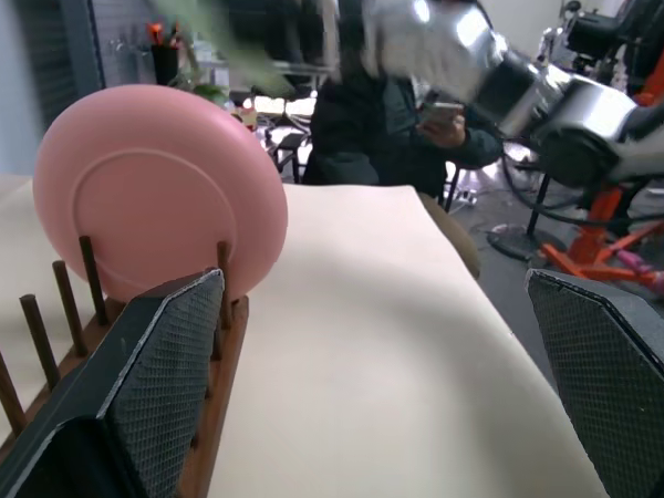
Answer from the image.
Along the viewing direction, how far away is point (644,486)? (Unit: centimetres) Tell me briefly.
In camera coordinates, point (644,486) has a depth of 6.5 cm.

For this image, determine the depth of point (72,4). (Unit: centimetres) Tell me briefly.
Point (72,4) sits 84.7 cm from the camera.

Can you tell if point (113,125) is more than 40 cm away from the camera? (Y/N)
N

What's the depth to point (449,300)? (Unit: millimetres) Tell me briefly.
The distance from the camera to point (449,300) is 447 mm.

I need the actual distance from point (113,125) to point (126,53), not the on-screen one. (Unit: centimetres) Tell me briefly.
Going straight from point (113,125) to point (126,53) covers 87.8 cm.

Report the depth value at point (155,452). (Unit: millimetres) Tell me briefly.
Point (155,452) has a depth from the camera of 67 mm.

